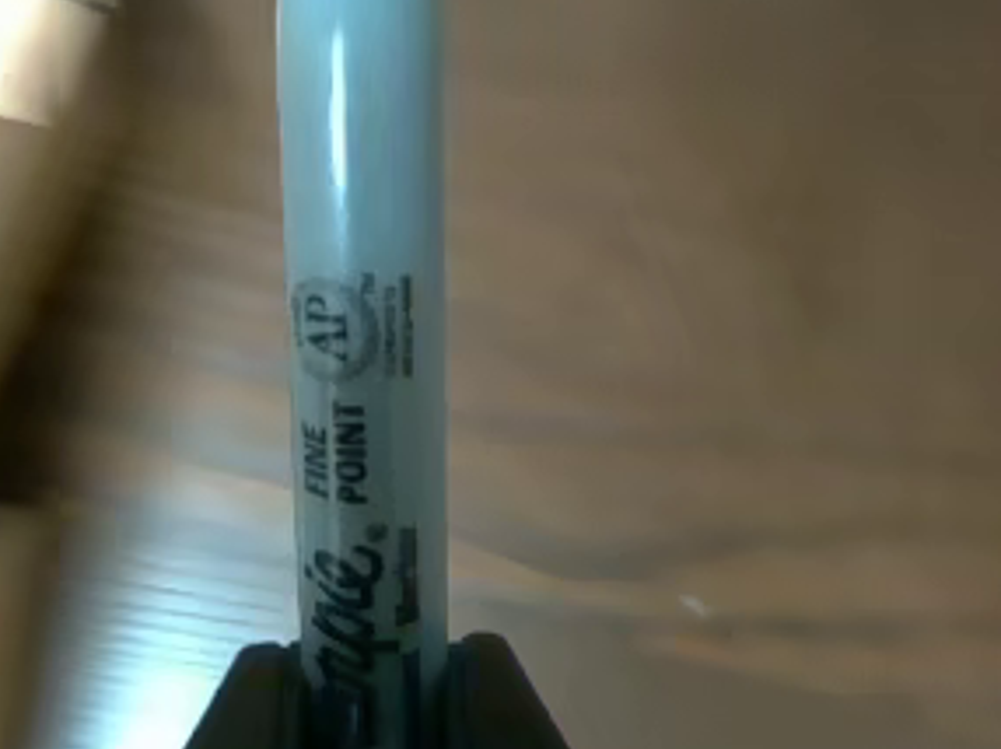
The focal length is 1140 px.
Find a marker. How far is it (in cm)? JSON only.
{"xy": [362, 29], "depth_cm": 7.4}
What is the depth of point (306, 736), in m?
0.083
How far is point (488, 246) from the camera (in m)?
0.299
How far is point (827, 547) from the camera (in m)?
0.297
